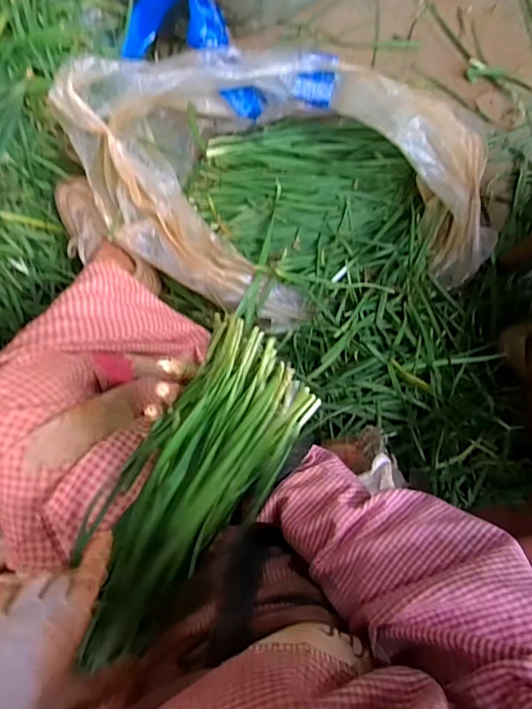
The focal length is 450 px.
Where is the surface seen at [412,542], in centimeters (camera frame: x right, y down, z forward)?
(10.9, 14.0, 33.3)

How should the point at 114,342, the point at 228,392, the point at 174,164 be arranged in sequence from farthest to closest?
1. the point at 174,164
2. the point at 114,342
3. the point at 228,392

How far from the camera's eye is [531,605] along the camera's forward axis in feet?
0.87

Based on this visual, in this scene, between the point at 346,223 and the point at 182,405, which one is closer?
the point at 182,405

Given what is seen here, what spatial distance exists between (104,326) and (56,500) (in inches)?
10.19

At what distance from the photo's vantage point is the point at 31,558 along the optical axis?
0.41 meters

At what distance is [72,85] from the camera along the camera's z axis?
1.815ft

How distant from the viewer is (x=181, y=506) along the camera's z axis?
1.265 ft

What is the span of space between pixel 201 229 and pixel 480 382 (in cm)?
49.0

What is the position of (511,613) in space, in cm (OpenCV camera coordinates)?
(14.9, 15.7, 27.1)

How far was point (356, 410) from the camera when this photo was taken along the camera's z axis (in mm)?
666

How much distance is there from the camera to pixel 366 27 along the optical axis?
0.84 meters

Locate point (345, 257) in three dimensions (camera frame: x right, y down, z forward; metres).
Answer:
(0.128, -0.156, 0.725)

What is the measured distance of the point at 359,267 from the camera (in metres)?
0.73

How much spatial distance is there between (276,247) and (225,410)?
1.355ft

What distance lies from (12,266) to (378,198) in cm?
61.4

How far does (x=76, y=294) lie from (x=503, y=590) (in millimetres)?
584

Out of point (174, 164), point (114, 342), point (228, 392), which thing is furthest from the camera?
point (174, 164)

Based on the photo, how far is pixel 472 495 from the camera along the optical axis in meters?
0.68

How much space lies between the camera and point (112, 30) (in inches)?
28.19

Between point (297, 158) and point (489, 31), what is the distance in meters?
0.42

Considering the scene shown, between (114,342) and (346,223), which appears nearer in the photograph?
(114,342)

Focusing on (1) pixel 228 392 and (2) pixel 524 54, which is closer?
(1) pixel 228 392
